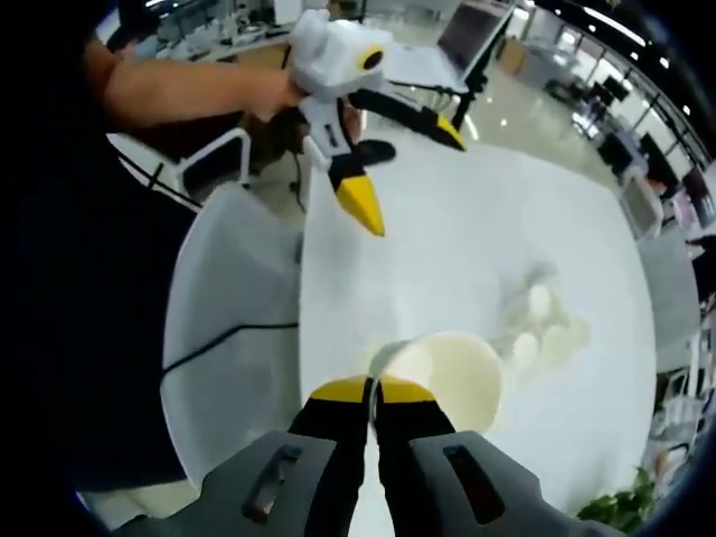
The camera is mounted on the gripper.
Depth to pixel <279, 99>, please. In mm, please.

176 millimeters

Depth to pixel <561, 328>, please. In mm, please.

271 millimeters

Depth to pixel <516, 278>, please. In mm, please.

385 millimeters

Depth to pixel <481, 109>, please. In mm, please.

2183 millimeters

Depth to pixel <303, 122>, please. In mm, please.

169 millimeters

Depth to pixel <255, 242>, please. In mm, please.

295 millimeters

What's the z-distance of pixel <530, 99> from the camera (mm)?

2578 millimeters

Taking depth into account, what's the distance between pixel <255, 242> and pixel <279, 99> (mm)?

189 millimeters

